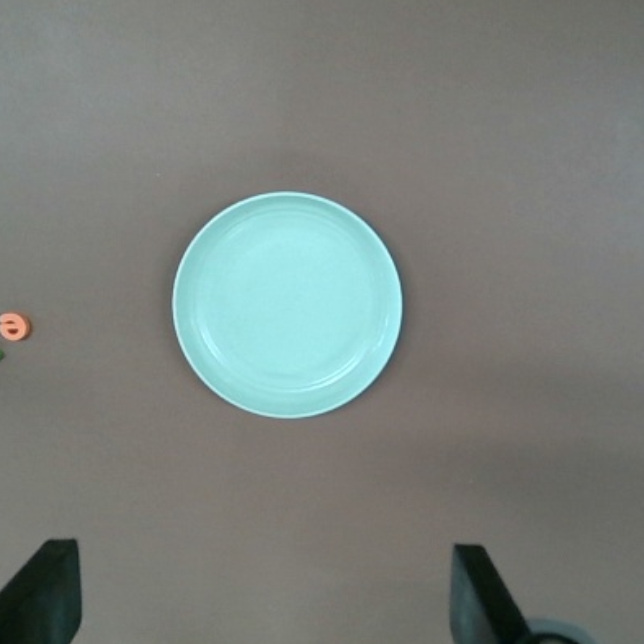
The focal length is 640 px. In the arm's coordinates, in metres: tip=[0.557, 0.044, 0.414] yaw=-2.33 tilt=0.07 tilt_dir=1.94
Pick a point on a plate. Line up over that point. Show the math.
Plate: pixel (288, 299)
Spot straight below the gripper: (309, 312)
Error right in the picture ~ -0.019 m
Error up in the picture ~ 0.012 m
Picture right, in the arm's axes = (cos(yaw), sin(yaw)) = (cos(-2.33), sin(-2.33)) = (-0.688, -0.725)
Picture up, in the arm's axes = (-sin(yaw), cos(yaw)) = (0.725, -0.688)
Move = error right * picture right + error up * picture up = -0.019 * (-0.688, -0.725) + 0.012 * (0.725, -0.688) = (0.022, 0.006) m
Goal = tip + move = (0.557, 0.044) + (0.022, 0.006) = (0.579, 0.050) m
Distance to move = sqrt(0.022**2 + 0.006**2) = 0.023 m
Lined up before the move (within 0.02 m)? 0.023 >= 0.02, so no
